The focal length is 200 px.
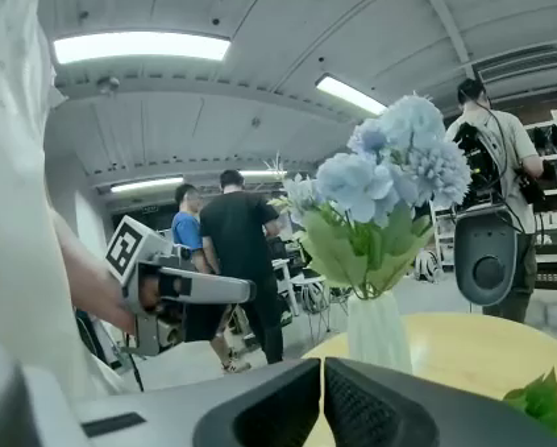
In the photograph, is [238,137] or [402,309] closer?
[402,309]

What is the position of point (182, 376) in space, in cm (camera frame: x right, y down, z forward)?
(-106.5, 146.3, 163.0)

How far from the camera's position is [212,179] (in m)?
4.817

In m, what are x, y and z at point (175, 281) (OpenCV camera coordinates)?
(-0.114, 0.059, 0.208)

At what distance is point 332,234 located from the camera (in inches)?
6.47

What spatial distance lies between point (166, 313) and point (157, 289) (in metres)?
0.032

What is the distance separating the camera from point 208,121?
285.1cm

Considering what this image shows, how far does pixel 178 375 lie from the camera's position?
65.75 inches

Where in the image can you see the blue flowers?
(394, 170)

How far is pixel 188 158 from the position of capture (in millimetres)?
3777

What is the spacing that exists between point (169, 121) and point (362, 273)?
126.50 inches

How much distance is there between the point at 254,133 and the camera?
11.430ft

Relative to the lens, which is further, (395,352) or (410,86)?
(410,86)

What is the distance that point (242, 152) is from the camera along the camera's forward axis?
160.34 inches

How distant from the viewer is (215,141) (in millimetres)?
3445

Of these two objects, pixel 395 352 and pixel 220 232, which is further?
pixel 220 232

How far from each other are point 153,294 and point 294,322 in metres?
2.381

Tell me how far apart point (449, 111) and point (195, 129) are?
13.106 feet
